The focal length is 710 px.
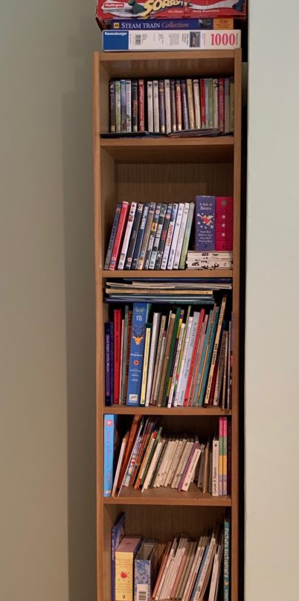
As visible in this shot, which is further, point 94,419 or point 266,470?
point 94,419

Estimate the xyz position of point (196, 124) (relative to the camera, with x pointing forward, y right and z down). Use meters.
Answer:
(2.01, 0.13, -0.49)

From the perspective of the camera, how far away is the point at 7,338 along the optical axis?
2.37m

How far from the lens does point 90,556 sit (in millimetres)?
2324

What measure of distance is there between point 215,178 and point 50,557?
137cm

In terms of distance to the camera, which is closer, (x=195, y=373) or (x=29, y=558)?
(x=195, y=373)

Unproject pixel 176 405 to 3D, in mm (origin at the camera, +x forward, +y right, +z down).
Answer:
(1973, 76, 294)

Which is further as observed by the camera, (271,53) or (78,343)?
(78,343)

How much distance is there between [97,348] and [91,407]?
420mm

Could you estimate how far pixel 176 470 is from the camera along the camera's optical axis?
2.03 m

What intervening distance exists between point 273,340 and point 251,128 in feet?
1.81

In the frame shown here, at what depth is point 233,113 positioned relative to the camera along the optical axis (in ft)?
6.53

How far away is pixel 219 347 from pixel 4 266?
2.71 ft

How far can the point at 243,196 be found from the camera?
2165 millimetres

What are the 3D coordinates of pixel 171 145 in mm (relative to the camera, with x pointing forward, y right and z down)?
(1957, 60, -420)

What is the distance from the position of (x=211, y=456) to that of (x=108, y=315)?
51 centimetres

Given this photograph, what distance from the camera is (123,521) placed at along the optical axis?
220cm

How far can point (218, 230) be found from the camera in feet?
6.49

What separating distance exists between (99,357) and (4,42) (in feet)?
3.65

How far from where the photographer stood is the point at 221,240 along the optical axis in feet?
6.50

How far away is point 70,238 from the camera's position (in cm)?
234
